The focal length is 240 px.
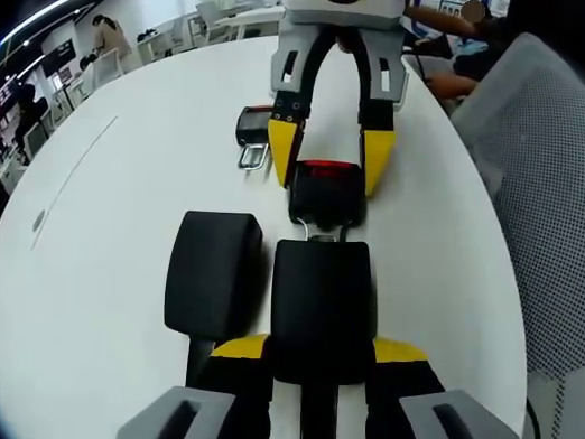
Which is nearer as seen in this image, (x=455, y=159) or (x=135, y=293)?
(x=135, y=293)

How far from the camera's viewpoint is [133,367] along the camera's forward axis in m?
0.115

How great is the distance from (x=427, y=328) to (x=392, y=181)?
0.404 feet

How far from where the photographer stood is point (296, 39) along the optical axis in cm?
14.1

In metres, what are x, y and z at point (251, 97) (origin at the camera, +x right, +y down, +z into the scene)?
(-0.057, -0.161, 0.282)

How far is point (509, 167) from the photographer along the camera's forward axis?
0.168 m

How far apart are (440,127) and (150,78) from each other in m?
0.596

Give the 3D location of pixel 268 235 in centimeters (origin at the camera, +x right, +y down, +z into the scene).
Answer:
(-1.7, 1.2, 16.7)

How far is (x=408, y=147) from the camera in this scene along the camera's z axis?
0.705 feet

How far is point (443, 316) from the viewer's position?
0.125 metres

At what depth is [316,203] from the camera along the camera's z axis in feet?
0.509

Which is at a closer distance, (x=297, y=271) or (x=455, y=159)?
(x=297, y=271)

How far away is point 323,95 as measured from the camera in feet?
0.906

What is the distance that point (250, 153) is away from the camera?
0.208 meters

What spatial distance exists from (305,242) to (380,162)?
83 millimetres

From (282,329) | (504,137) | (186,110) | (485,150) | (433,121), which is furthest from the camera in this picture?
(186,110)

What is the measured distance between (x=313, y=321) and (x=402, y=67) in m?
0.178

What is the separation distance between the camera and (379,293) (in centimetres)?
13.9

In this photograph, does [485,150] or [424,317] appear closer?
[424,317]

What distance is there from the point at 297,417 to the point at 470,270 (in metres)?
0.158

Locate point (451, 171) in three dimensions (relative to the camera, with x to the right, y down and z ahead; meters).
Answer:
(0.157, -0.049, 0.195)

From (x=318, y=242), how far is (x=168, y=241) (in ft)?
0.399

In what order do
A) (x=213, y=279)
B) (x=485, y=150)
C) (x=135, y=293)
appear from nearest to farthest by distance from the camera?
(x=213, y=279) → (x=135, y=293) → (x=485, y=150)
